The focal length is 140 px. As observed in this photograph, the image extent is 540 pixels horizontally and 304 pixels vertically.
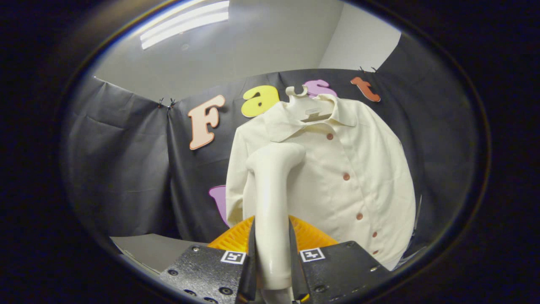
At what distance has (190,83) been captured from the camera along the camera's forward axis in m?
1.597

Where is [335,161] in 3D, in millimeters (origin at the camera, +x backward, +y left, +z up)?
(-247, -120, -9)

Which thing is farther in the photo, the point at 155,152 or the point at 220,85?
the point at 220,85

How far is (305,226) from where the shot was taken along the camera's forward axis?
110mm

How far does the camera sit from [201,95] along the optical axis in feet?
2.625

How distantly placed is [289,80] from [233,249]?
3.310ft

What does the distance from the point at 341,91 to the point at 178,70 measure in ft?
7.059

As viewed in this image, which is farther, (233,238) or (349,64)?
(349,64)

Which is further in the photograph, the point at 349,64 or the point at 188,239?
the point at 349,64

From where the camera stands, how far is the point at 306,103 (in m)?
0.327

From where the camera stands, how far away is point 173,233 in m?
0.465

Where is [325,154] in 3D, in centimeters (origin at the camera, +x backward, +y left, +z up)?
(-25.4, -10.2, 0.7)

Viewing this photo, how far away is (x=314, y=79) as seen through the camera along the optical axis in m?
0.797

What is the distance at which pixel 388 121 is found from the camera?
0.636m

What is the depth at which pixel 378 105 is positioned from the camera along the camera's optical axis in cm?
68.7

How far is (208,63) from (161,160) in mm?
1831

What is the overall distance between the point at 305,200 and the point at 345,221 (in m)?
0.092
